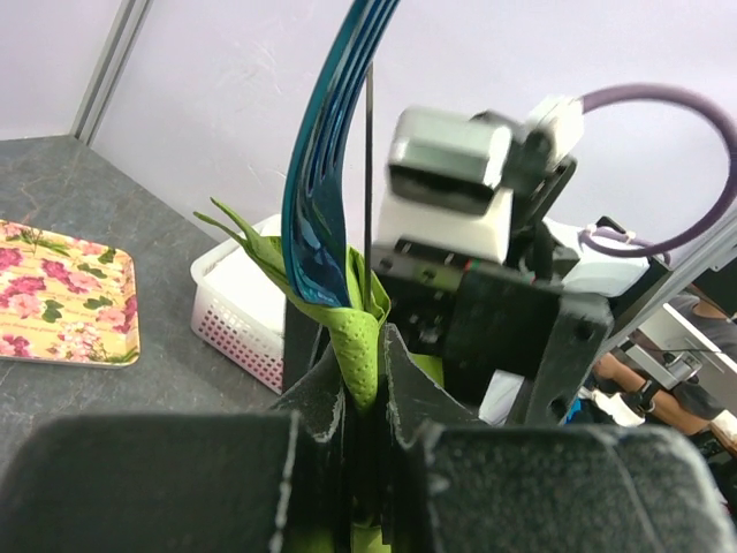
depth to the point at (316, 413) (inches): 3
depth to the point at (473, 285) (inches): 8
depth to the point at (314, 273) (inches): 4
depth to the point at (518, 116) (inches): 29
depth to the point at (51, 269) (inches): 22
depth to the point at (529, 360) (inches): 8
